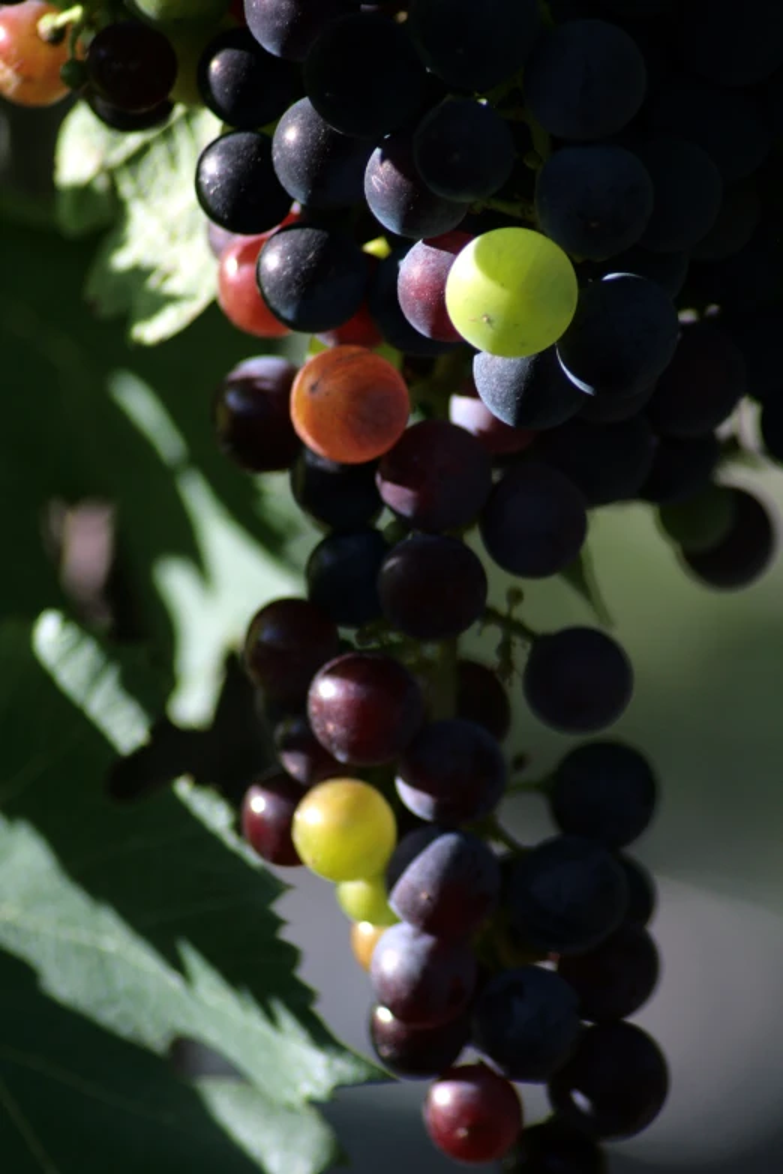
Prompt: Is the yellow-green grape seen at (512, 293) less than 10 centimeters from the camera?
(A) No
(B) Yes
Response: A

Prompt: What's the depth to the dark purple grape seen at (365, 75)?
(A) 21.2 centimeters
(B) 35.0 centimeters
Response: A

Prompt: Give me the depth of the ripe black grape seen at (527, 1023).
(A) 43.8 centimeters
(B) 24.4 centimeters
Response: B

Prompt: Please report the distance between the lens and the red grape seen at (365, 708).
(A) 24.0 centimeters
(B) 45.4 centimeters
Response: A

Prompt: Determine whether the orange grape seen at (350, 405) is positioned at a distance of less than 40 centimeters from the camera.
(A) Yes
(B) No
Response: A

